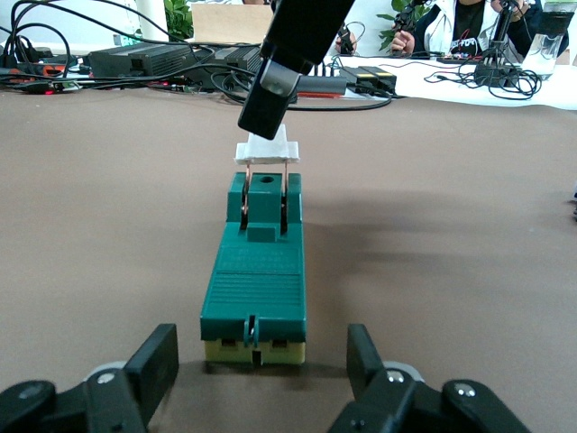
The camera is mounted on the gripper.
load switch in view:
Yes.
